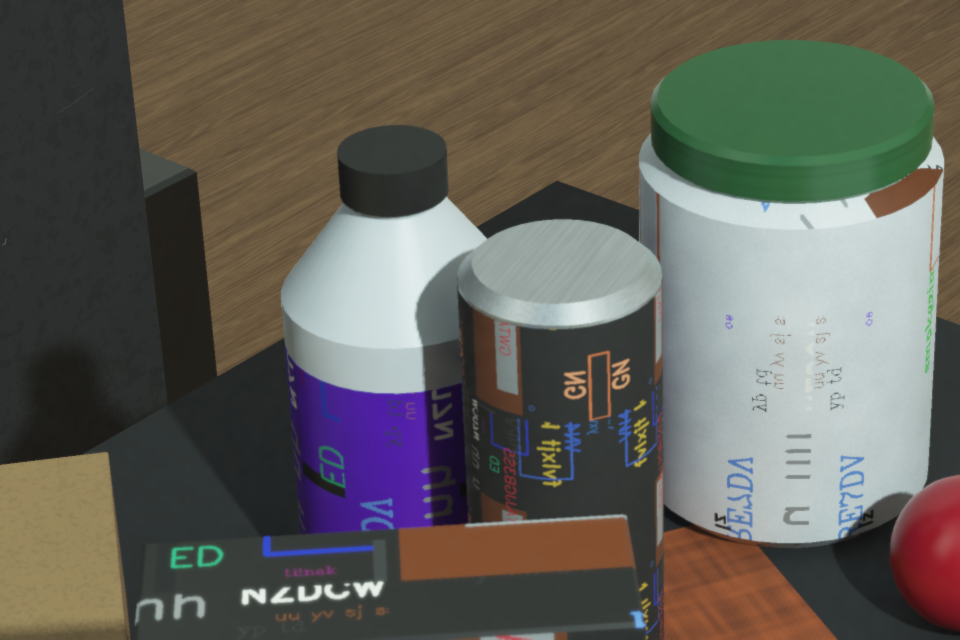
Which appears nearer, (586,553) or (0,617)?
(586,553)

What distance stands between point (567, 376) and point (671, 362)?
0.387 feet

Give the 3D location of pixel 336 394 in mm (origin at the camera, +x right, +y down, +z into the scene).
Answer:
(-39, 20, 757)

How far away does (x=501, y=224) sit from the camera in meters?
1.013

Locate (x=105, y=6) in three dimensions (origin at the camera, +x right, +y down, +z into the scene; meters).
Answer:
(-0.162, -0.135, 1.189)

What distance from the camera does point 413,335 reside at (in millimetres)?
744

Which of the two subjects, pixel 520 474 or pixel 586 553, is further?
pixel 520 474

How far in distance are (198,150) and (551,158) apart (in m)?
0.404

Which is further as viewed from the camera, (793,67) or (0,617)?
(793,67)

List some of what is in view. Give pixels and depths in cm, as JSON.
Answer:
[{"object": "jar", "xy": [794, 287], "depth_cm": 77.6}]

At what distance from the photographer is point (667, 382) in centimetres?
81.6

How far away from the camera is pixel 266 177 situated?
120.82 inches

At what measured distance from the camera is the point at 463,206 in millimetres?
2991

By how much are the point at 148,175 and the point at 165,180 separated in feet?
0.055

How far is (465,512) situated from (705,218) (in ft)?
0.350

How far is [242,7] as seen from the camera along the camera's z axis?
136.98 inches

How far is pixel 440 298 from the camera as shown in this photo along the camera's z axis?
0.747 meters

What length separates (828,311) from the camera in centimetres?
78.0
